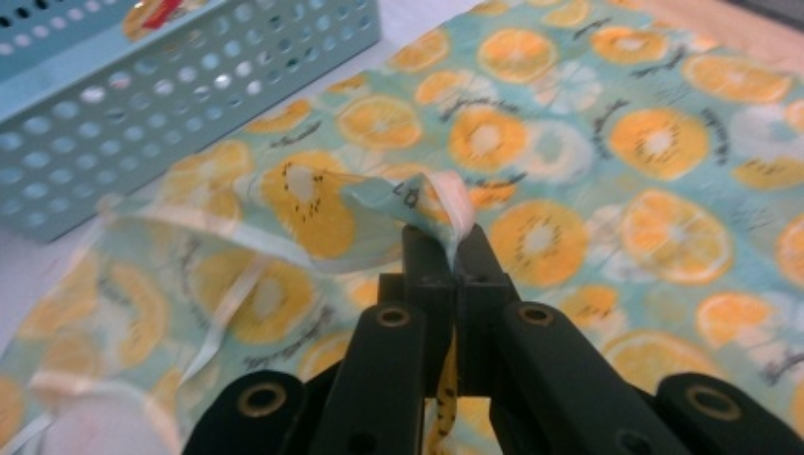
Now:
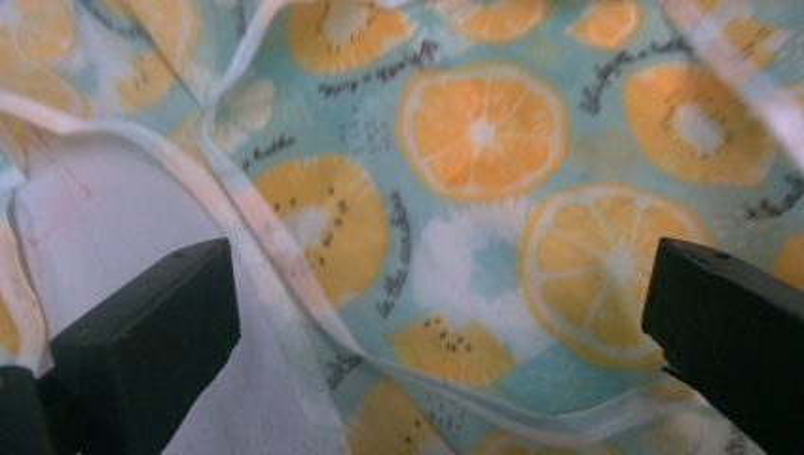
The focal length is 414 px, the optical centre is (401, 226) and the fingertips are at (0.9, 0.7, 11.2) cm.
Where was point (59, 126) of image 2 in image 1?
[76, 388]
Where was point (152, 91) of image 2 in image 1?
[142, 350]
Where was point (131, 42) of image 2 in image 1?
[128, 312]
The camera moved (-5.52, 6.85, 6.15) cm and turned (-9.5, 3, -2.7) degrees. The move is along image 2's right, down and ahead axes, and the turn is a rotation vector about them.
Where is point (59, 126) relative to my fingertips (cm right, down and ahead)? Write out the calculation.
Match in image 1: (76, 388)
Lens distortion: small
Without the rotation = (76, 388) rotated by (9.5, -3, 2.7) degrees = (50, 303)
Parallax in y = 303 - 126 = 177 px
Pixels from centre = 303 - 226 = 77 px
Depth = (focal length * move down - pixels from centre * move ahead) / parallax = (414 * 6.85 - 77 * 6.15) / 177 = (2835.9 - 473.55) / 177 = 2362.35 / 177 = 13.3 cm
Right of the camera = (x - centre x) * depth / focal length = (59 - 401) * 13.3 / 414 = -11.0 cm
Down from the camera = (y - centre y) * depth / focal length = (126 - 226) * 13.3 / 414 = -3.2 cm
Offset = (right, down, depth) - fingertips = (-11.0, -3.2, 13.3) - (0.9, 0.7, 11.2) = (-11.9, -3.9, 2.1) cm
Would closing now pinch that exact spot? no
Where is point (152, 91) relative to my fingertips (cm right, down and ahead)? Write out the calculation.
Match in image 1: (142, 350)
Lens distortion: small
Without the rotation = (142, 350) rotated by (9.5, -3, 2.7) degrees = (116, 268)
Parallax in y = 268 - 91 = 177 px
Pixels from centre = 268 - 226 = 42 px
Depth = (focal length * move down - pixels from centre * move ahead) / parallax = (414 * 6.85 - 42 * 6.15) / 177 = (2835.9 - 258.3) / 177 = 2577.6 / 177 = 14.6 cm
Right of the camera = (x - centre x) * depth / focal length = (152 - 401) * 14.6 / 414 = -8.8 cm
Down from the camera = (y - centre y) * depth / focal length = (91 - 226) * 14.6 / 414 = -4.8 cm
Offset = (right, down, depth) - fingertips = (-8.8, -4.8, 14.6) - (0.9, 0.7, 11.2) = (-9.7, -5.5, 3.4) cm
Would closing now pinch that exact spot? no
